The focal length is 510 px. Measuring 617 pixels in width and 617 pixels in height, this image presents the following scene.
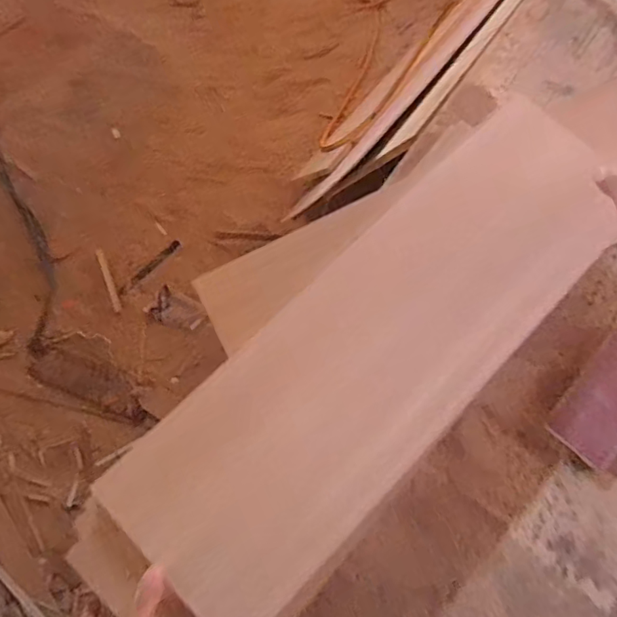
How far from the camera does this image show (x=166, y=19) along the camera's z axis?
1878 mm

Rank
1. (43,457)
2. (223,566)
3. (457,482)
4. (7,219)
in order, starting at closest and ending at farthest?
(223,566)
(457,482)
(43,457)
(7,219)

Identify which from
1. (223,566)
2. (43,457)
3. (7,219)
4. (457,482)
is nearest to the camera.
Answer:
(223,566)

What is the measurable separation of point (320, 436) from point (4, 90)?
193.1 cm

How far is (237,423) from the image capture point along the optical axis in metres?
0.578

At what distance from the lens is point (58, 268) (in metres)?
1.599

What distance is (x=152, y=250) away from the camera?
5.363ft

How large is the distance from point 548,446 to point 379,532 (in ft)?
0.820

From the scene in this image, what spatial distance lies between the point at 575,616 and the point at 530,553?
0.274 ft

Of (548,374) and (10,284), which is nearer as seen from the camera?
(548,374)

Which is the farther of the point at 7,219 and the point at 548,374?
the point at 7,219

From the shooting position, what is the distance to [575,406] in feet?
2.217

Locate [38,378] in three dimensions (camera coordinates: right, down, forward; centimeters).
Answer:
(-78.3, 20.3, 148.5)

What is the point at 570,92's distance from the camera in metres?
0.855

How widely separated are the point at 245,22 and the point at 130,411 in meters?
1.380

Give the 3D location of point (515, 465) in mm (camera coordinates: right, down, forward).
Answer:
(269, 205, 656)

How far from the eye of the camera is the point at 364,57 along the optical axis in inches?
69.81

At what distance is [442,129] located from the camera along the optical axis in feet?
2.666

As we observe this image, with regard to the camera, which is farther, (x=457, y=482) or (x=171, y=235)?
(x=171, y=235)

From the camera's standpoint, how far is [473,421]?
0.672m

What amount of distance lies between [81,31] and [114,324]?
1.144 m

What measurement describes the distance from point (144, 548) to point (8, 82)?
1954 mm

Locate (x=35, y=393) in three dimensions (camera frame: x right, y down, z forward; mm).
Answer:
(-785, 246, 1470)
